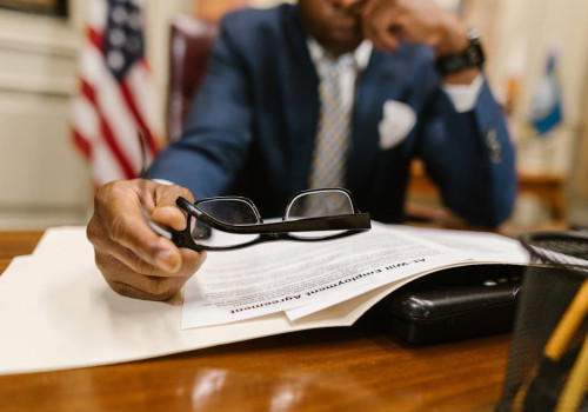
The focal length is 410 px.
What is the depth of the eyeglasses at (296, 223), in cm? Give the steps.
Opposite edges: (167, 232), (371, 220)
Physical size ≈ 14.9 cm
Size in pixels = √((371 - 167)² + (232 - 220)²) = 204 px
Depth = focal length · physical size / size in pixels = 410 · 14.9 / 204 = 29.9 cm
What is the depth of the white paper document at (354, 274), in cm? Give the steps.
Opposite edges: (184, 300), (518, 242)
Physical size ≈ 28.8 cm
Size in pixels = √((518 - 184)² + (300 - 242)²) = 339 px
Depth = focal length · physical size / size in pixels = 410 · 28.8 / 339 = 34.8 cm
